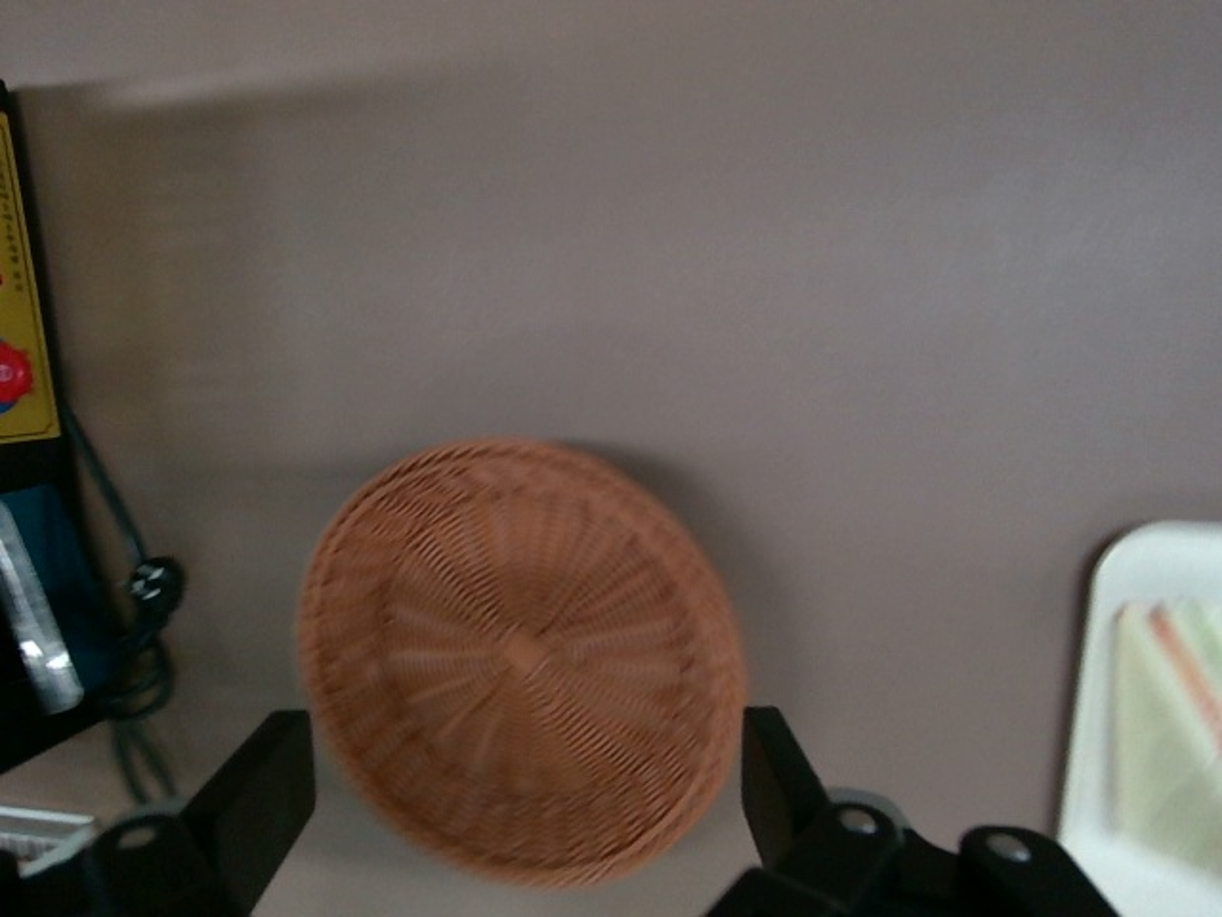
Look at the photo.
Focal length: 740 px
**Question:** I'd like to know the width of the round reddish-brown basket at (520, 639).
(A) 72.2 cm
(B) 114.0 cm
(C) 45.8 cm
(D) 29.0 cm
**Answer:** D

